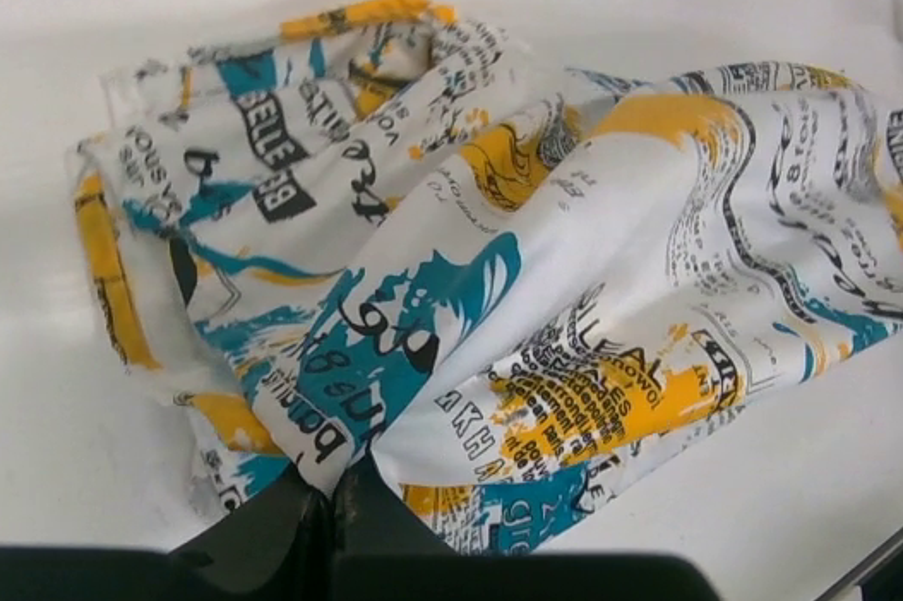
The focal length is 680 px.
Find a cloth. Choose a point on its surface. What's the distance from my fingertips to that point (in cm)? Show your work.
Where the fingertips would meet: at (337, 432), depth ≈ 14.9 cm
Cloth: at (446, 341), depth ≈ 13.8 cm
Forward = object depth - fingertip depth = 13.8 - 14.9 = -1.1 cm
Right of the fingertips ≈ 2.3 cm
Down from the fingertips ≈ -2.0 cm
Total distance = √(forward² + right² + down²) = √((-1.1)² + 2.3² + (-2.0)²) = 3.2 cm
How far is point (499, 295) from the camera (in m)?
0.15
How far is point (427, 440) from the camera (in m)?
0.16
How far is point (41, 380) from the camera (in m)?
0.27
